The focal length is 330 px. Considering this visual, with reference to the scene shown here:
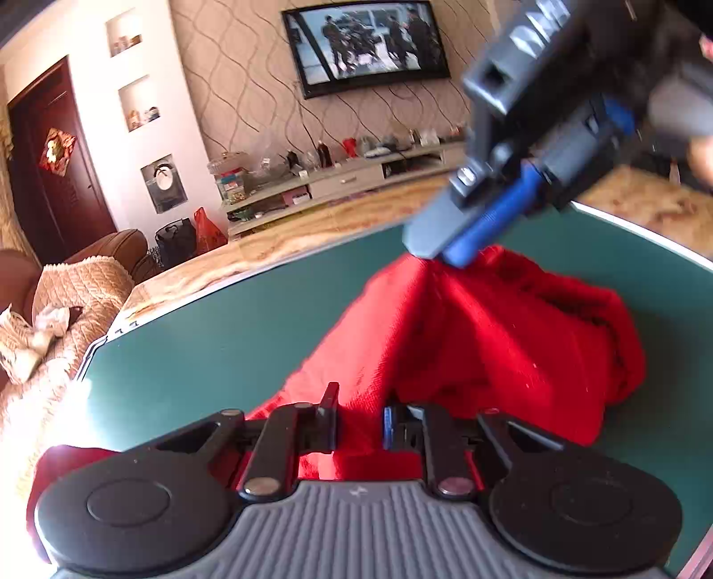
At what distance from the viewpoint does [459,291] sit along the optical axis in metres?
0.15

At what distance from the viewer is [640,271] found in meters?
0.27

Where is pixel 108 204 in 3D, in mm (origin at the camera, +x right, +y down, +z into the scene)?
(-1750, -721, 1727)

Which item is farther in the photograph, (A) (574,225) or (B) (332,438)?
(A) (574,225)

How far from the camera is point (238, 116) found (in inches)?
71.05

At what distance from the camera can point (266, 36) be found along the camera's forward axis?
1.57 metres

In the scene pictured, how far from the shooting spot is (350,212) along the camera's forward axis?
0.67m

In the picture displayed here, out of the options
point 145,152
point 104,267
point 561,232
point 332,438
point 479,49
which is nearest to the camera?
point 332,438

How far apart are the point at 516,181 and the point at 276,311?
11.41 inches

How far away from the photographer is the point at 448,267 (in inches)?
6.19

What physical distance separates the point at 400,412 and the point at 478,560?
0.216ft

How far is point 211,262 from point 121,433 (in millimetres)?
439

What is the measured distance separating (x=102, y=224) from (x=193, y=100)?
115.1 cm

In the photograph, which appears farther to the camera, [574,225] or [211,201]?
[211,201]

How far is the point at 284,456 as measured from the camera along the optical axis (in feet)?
0.23

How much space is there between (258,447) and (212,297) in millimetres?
413

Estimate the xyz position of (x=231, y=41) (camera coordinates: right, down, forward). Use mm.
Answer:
(-849, -1749, 1512)

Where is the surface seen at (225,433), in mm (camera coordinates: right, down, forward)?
(-36, 33, 78)

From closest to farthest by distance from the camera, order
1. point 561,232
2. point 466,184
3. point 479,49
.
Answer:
point 466,184 → point 561,232 → point 479,49

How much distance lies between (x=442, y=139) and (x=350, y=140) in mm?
624

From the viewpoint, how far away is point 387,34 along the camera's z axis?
67.23 inches

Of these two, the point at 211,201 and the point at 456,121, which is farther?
the point at 456,121

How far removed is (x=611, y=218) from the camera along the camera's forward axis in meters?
0.39
